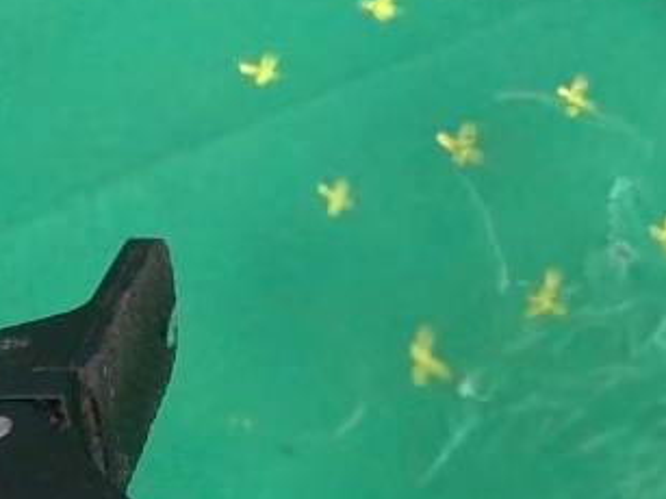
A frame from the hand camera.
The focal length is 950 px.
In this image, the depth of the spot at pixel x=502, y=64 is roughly 33.5 centimetres.
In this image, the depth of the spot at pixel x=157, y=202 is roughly 33.4 centimetres.
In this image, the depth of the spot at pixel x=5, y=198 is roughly 34.1 centimetres.
